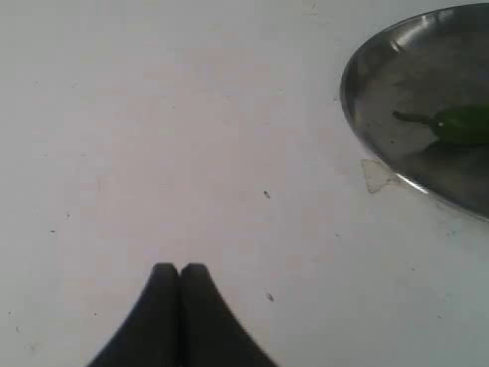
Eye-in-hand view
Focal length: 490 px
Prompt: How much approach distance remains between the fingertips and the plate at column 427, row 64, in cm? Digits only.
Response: 28.1

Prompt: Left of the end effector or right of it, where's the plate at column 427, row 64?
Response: right

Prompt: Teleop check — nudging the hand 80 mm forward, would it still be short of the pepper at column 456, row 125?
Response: Yes.

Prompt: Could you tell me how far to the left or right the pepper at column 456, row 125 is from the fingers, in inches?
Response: right 6.8

